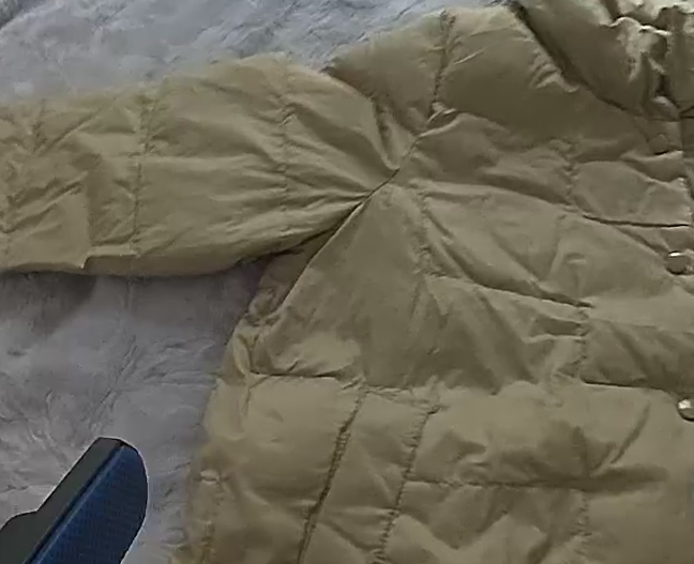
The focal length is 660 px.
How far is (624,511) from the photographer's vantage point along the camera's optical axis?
30.1 centimetres

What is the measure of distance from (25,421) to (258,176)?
217 mm

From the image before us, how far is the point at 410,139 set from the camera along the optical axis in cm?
41.7

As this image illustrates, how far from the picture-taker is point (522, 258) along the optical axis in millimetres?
387

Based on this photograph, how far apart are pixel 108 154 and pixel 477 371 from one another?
0.288m

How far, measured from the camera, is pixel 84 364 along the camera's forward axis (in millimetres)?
391

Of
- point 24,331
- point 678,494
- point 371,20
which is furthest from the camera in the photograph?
point 371,20

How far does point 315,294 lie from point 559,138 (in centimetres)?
19.4

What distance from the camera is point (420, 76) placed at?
432 millimetres

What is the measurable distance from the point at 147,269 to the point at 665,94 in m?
0.394

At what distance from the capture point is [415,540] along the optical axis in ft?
1.013

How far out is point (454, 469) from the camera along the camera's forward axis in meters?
0.326

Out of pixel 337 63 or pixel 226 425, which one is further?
pixel 337 63

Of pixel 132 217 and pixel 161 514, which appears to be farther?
pixel 132 217

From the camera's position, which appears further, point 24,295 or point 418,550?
point 24,295

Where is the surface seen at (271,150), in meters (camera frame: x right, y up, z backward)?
(-0.050, 0.085, -0.422)

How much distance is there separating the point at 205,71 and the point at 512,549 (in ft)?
1.257

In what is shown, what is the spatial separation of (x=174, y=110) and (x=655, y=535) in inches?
16.07

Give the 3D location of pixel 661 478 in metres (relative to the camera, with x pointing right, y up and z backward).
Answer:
(0.160, -0.104, -0.305)

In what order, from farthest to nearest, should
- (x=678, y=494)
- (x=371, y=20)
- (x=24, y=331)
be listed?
1. (x=371, y=20)
2. (x=24, y=331)
3. (x=678, y=494)

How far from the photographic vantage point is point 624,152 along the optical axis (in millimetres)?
427

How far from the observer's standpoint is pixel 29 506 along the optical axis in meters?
0.351

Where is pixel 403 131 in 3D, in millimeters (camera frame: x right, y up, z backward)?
(36, 98, -419)
